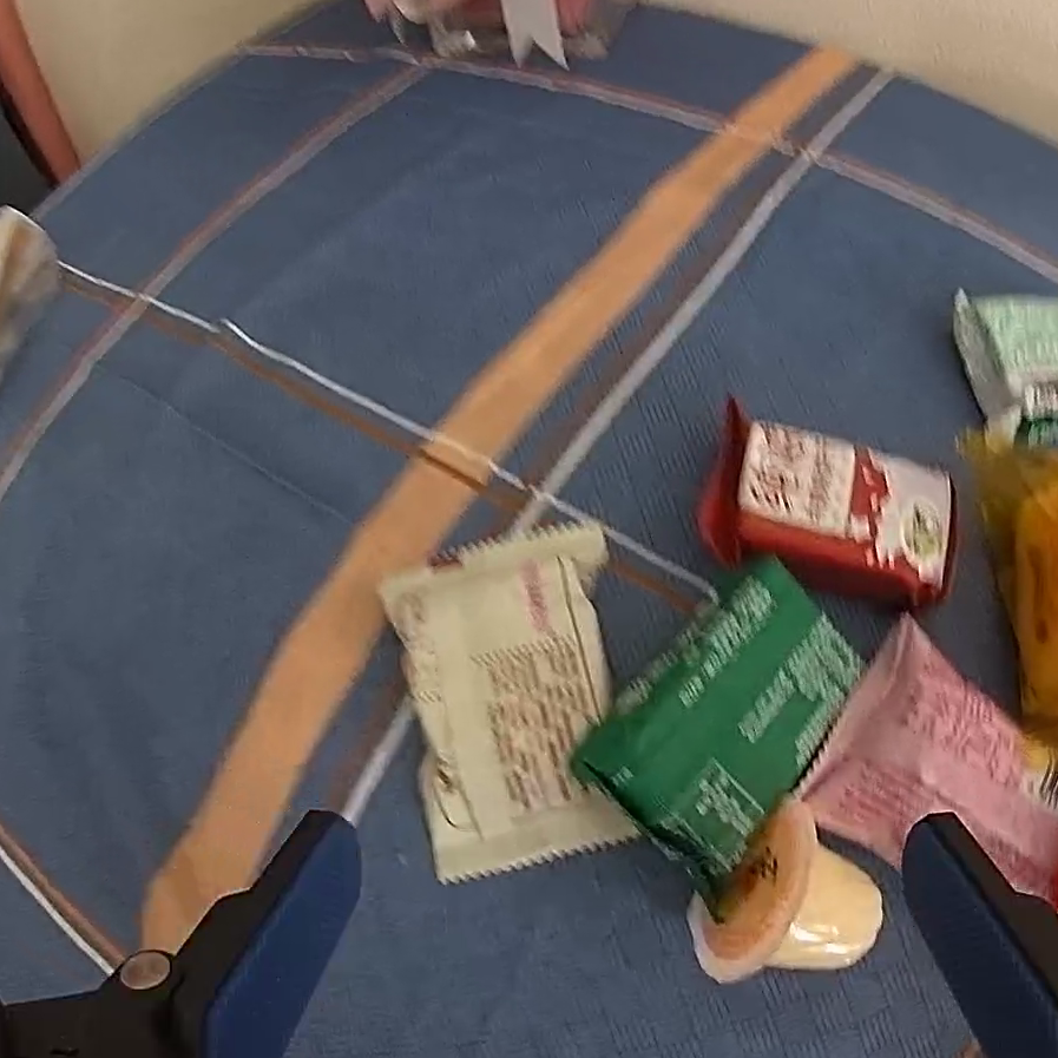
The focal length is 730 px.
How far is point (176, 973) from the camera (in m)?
0.064
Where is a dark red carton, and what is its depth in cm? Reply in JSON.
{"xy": [835, 506], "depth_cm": 19.6}
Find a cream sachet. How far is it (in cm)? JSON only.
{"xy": [505, 708], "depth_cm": 18.1}
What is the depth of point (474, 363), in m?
0.239
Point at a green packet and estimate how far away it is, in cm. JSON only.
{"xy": [718, 724], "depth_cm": 16.5}
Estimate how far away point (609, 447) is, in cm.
22.7
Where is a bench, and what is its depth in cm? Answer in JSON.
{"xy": [182, 471], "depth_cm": 22.4}
